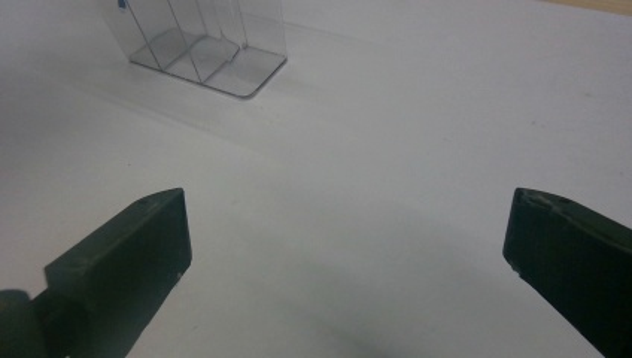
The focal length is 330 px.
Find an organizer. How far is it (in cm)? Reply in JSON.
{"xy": [212, 41], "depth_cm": 20.1}
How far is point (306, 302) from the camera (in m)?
0.15
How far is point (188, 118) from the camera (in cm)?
22.4
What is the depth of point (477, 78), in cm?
23.5
